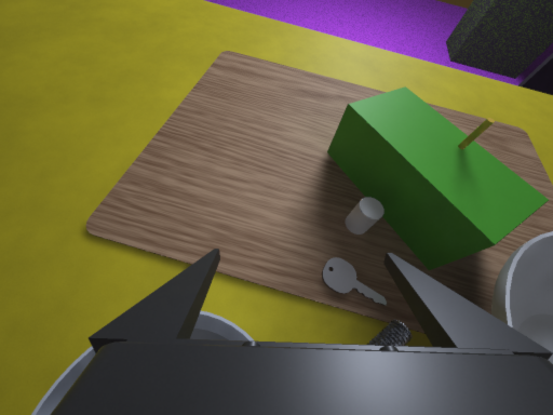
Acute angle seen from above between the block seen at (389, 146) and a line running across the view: 60°
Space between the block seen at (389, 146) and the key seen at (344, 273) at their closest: 5.6 cm
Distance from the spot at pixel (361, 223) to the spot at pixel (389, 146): 6.9 cm
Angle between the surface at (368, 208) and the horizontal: 1°
